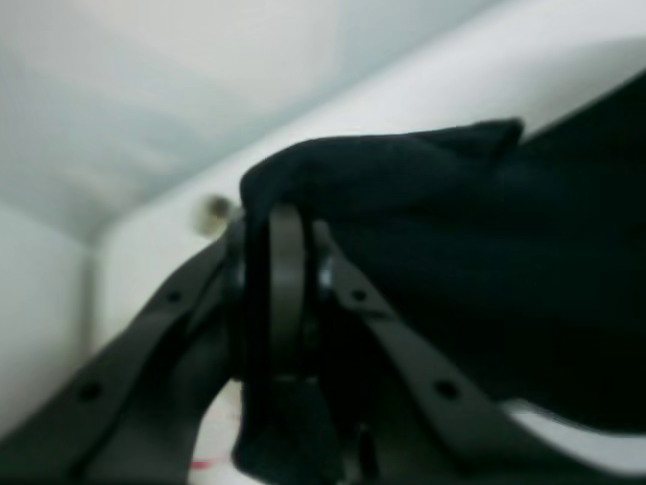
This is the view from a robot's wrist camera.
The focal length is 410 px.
### From where the camera stands, is pixel (294,319) or pixel (94,385) closer?
pixel (94,385)

### Find the distance between pixel (425,370) and the camera. Answer in centimeters. Digits only.
6.8

### Find the distance between pixel (293,357) and the camera. Answer in centimeters. Digits only.
9.7

### Pixel (46,466) — depth? Answer in centimeters. Digits only.
4.5

### Say the depth of pixel (475,40). Answer in centimeters. Digits only.
50.7

### What distance is pixel (309,342) from the camera at? Answer in centimeters. Digits only.
9.7

